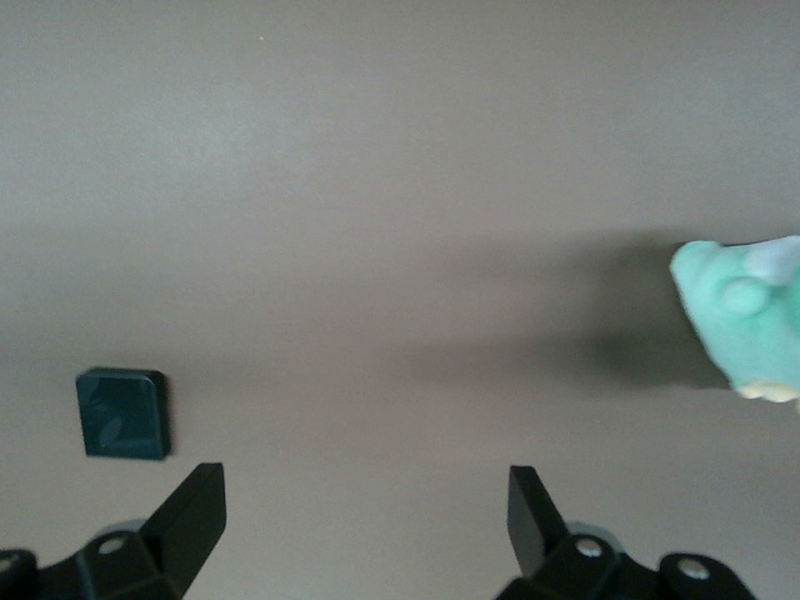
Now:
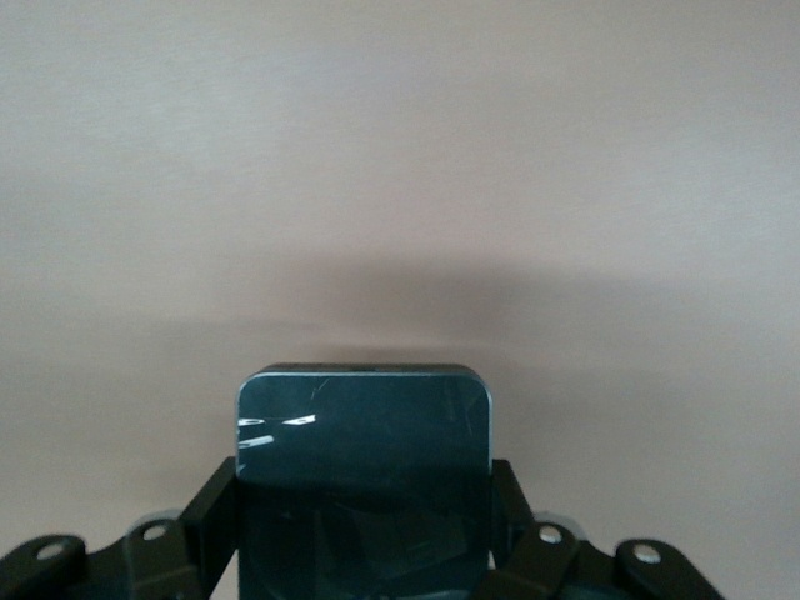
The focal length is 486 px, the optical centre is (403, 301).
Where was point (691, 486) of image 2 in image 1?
[458, 339]
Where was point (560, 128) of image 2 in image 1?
[315, 157]
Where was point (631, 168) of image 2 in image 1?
[360, 167]
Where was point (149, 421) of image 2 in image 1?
[159, 348]
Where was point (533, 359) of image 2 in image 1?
[339, 281]
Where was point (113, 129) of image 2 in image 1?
[109, 211]
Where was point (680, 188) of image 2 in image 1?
[391, 171]
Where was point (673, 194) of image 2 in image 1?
[388, 175]
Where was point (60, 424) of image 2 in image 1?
[121, 356]
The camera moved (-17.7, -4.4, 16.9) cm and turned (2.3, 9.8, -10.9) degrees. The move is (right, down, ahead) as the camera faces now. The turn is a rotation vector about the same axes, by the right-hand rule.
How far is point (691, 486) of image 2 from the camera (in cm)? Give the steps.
In image 1: (458, 339)
Lens distortion: small
With the camera's turn undone = (458, 339) rotated by (-2.3, -9.8, 10.9) degrees = (365, 360)
Shift in x = 365 - 691 = -326 px
Pixels from centre = 365 - 403 = -38 px
Depth = (focal length * move right - pixels from centre * move ahead) / shift = (486 * (-17.7) - (-38) * 16.9) / (-326) = (-8602.2 - (-642.2)) / (-326) = -7960 / (-326) = 24.4 cm
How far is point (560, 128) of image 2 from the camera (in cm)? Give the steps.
In image 1: (315, 157)
Lens distortion: small
With the camera's turn undone = (315, 157) rotated by (-2.3, -9.8, 10.9) degrees = (256, 150)
Shift in x = 256 - 560 = -304 px
Pixels from centre = 256 - 403 = -147 px
Depth = (focal length * move right - pixels from centre * move ahead) / shift = (486 * (-17.7) - (-147) * 16.9) / (-304) = (-8602.2 - (-2484.3)) / (-304) = -6117.9 / (-304) = 20.1 cm
